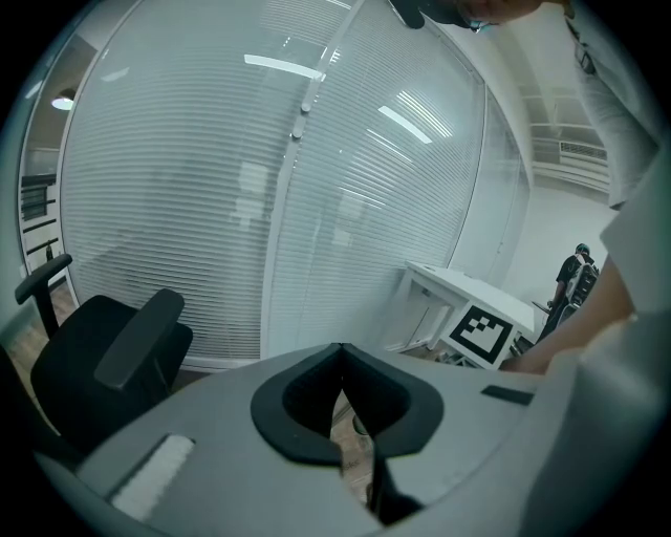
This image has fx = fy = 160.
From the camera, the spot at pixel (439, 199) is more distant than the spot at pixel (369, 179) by 166 millimeters.
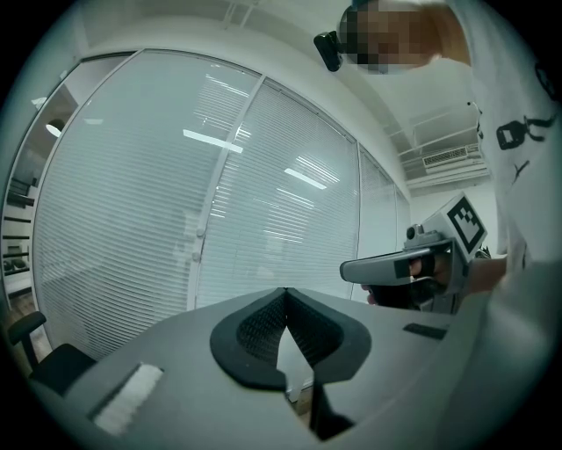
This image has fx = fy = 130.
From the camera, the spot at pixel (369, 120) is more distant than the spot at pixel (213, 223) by 983 millimeters.
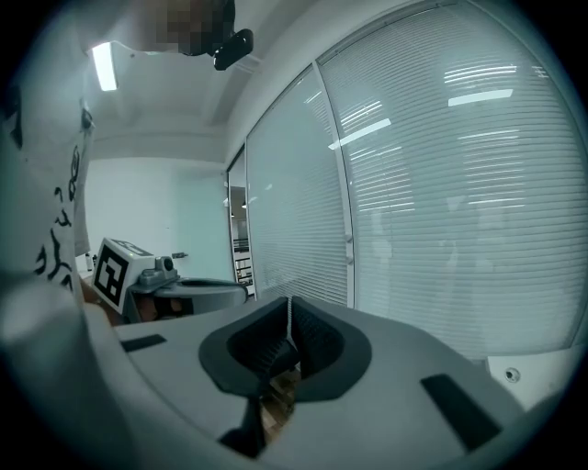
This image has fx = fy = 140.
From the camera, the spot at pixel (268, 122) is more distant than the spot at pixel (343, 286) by 463 millimeters.
